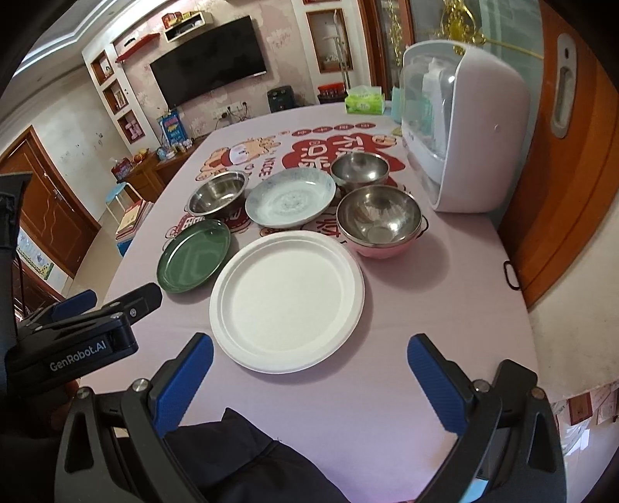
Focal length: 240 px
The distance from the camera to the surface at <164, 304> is 14.8 inches.
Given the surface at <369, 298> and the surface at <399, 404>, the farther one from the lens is the surface at <369, 298>.
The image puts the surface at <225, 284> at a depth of 14.2 inches.
